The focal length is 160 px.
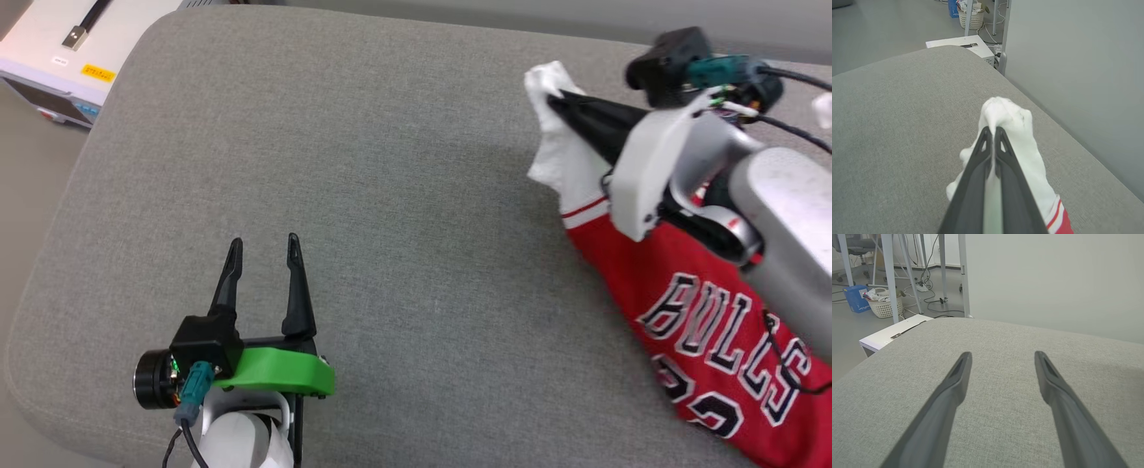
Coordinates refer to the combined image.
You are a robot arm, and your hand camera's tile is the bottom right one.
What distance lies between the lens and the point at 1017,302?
624 mm

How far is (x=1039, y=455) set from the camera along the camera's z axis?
0.168 metres

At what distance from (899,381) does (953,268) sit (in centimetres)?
288.5

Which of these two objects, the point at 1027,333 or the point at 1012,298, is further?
the point at 1012,298

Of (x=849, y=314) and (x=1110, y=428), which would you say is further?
(x=849, y=314)

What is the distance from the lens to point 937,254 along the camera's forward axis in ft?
8.730

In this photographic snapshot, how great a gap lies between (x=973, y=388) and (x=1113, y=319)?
1.885 feet

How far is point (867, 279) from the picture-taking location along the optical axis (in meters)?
2.111

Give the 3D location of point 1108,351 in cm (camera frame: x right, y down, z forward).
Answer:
(25.0, 0.2, 31.4)

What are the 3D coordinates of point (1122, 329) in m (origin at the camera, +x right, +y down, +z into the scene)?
(0.486, -0.077, 0.536)

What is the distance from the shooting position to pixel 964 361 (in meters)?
0.095

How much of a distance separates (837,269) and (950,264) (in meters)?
1.604

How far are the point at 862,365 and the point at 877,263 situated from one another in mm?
2456

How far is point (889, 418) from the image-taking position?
0.208 metres

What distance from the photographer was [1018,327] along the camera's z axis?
0.413 metres

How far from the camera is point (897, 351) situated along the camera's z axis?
335 mm

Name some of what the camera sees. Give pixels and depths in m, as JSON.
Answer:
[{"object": "basket", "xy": [884, 305], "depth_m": 1.197}, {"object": "blue box", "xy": [855, 297], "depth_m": 1.268}]

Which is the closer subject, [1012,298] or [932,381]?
[932,381]
